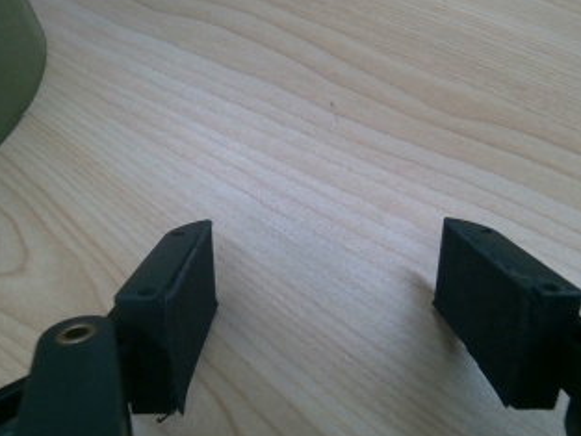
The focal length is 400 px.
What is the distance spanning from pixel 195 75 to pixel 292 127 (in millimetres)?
45

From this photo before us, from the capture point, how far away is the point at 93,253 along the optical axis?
114mm

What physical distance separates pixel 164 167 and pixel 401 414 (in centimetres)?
9.8

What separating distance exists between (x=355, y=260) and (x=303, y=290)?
0.017 metres

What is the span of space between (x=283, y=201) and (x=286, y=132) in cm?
2.8

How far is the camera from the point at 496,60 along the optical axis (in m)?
0.155

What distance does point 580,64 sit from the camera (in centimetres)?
15.4

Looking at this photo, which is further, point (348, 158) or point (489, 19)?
point (489, 19)

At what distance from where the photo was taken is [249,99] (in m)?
0.146

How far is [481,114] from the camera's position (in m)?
0.141

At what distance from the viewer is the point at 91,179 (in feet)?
0.420

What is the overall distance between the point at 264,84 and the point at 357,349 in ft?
0.327

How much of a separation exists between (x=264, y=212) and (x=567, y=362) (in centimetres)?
8.1

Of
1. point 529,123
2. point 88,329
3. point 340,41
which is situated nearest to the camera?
point 88,329

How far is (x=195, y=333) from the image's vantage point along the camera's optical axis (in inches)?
3.00

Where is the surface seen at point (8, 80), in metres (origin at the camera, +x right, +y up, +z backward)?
(-0.094, 0.046, -0.134)

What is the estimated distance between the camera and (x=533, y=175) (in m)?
0.127

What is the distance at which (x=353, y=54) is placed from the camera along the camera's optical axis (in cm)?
15.8

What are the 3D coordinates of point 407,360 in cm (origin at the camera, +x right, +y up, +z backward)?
(2.9, -3.5, -9.8)

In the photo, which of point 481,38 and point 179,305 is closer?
point 179,305

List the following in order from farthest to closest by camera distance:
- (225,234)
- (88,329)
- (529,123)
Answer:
(529,123) → (225,234) → (88,329)

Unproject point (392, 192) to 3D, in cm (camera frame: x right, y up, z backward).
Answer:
(3.1, 0.8, -12.4)

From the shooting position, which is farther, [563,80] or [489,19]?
[489,19]
